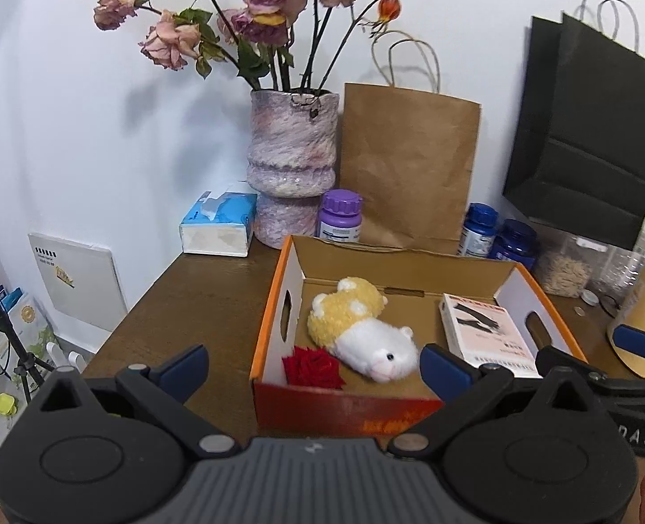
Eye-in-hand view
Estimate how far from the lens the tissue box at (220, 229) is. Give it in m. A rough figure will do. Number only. 0.46
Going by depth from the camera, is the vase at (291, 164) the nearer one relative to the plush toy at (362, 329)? no
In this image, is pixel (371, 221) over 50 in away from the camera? no
